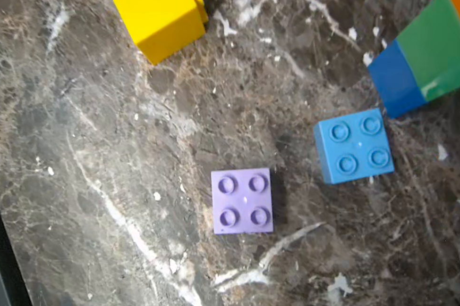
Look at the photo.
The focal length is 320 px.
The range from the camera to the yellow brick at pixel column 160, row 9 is 17.1 cm.
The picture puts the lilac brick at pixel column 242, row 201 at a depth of 17.0 cm.
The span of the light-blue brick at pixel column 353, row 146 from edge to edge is 3.5 cm.
